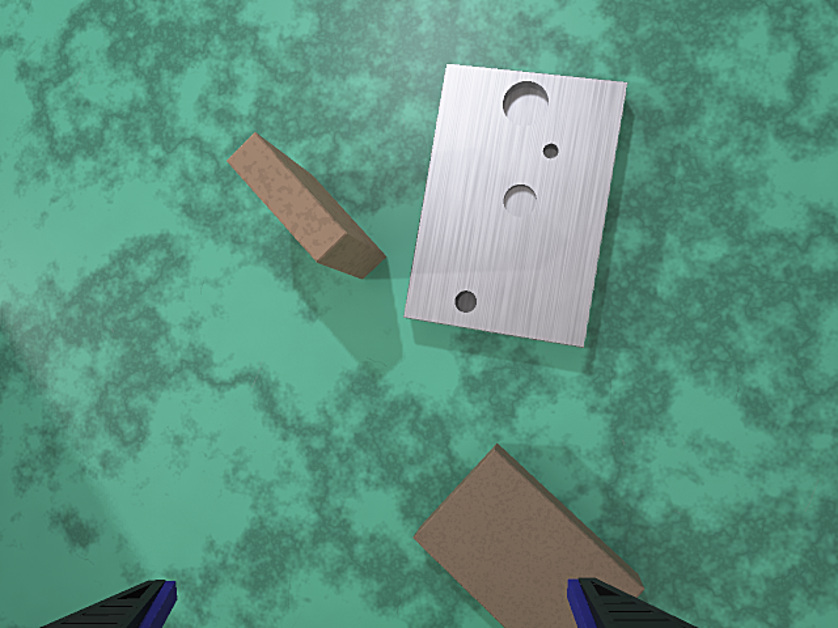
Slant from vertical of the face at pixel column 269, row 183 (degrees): 90
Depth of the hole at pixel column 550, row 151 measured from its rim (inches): 0.4
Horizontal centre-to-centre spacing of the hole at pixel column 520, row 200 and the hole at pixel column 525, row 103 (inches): 2.1
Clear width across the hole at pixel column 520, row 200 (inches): 0.7
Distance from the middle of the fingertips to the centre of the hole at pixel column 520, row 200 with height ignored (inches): 5.4
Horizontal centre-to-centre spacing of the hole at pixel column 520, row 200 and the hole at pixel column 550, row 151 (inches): 1.2
